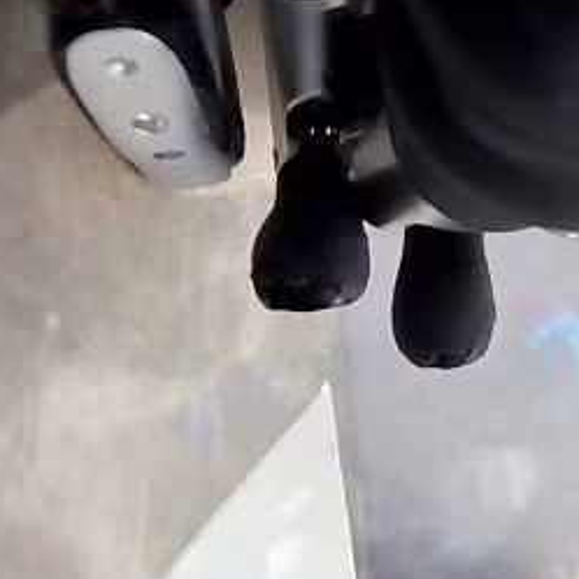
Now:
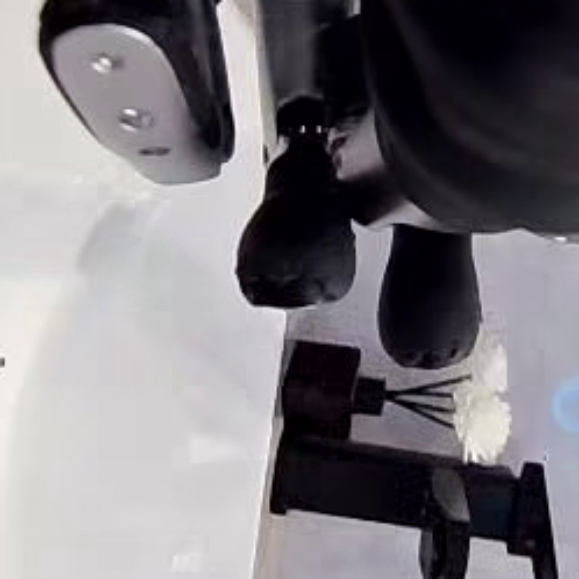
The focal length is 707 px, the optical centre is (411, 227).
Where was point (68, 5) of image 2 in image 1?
on the gripper
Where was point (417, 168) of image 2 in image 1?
on the gripper
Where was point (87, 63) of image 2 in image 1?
on the gripper
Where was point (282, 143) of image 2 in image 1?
on the gripper
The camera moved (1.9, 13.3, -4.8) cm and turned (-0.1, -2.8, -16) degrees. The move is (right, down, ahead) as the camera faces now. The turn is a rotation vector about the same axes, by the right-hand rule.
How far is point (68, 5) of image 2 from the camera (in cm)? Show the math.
Same point in image 1: it moves with the camera, so can't triangulate
Depth ≈ 9.7 cm
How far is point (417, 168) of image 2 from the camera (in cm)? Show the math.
Same point in image 1: it moves with the camera, so can't triangulate
Depth ≈ 8.2 cm
